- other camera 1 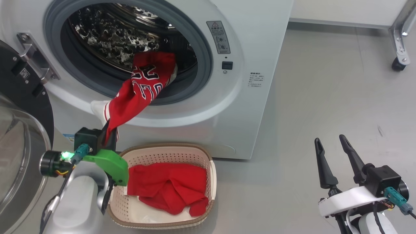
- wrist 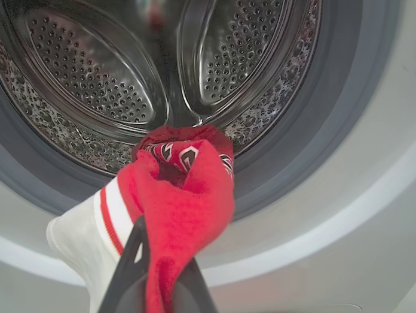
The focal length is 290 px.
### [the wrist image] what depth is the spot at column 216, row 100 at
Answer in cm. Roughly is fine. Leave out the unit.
62

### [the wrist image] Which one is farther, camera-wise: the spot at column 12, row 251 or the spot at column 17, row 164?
spot at column 12, row 251

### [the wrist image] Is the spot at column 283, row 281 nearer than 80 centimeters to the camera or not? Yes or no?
Yes.

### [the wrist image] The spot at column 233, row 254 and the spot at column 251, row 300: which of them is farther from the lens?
spot at column 251, row 300

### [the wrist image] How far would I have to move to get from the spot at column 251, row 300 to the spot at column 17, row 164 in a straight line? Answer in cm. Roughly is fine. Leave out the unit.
33

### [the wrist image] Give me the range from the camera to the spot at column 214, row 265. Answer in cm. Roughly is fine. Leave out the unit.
32

